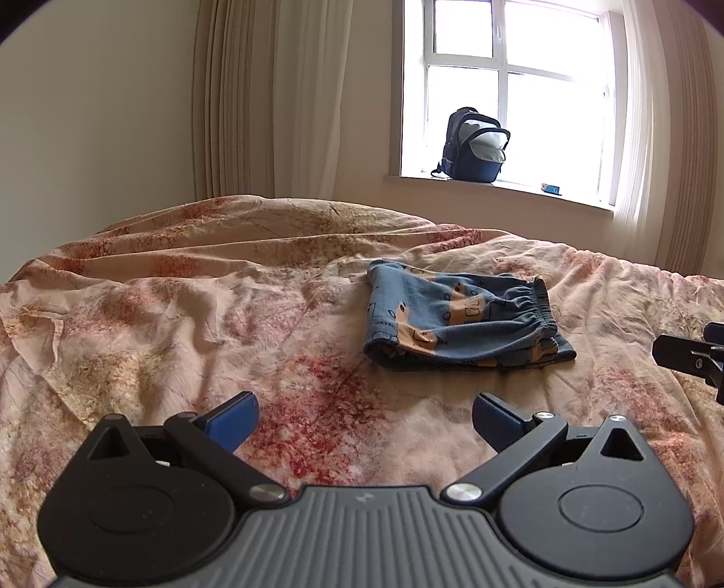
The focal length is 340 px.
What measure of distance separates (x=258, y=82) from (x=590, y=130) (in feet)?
7.35

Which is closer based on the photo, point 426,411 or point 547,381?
point 426,411

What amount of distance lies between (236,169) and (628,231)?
2251mm

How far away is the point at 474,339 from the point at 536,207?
5.187ft

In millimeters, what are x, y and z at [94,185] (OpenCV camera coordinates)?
(-1433, -676, 1228)

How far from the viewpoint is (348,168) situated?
173.6 cm

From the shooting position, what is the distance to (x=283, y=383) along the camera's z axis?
25.7cm

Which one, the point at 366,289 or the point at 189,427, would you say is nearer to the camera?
the point at 189,427

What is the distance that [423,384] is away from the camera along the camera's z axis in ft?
0.89

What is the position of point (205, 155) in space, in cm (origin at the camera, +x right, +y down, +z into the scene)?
(-105.2, -103.1, 182.7)

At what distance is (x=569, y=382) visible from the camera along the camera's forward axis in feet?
0.88

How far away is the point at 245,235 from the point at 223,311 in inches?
9.38

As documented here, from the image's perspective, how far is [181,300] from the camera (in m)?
0.38

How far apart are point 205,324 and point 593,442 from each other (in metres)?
0.35

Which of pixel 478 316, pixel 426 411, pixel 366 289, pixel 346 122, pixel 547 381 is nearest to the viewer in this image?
pixel 426 411

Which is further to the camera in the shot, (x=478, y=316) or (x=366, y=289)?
(x=366, y=289)

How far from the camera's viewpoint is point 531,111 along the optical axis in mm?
1844

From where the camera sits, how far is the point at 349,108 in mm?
1579

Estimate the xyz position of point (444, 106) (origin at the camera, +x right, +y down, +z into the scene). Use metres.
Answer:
(0.561, -1.498, 2.041)

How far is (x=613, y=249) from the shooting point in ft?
4.60

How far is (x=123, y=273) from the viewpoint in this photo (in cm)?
46.8

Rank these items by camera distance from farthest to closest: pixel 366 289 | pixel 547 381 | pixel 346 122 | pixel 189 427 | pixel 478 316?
pixel 346 122
pixel 366 289
pixel 478 316
pixel 547 381
pixel 189 427

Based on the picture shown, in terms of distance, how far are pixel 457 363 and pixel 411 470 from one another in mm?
118
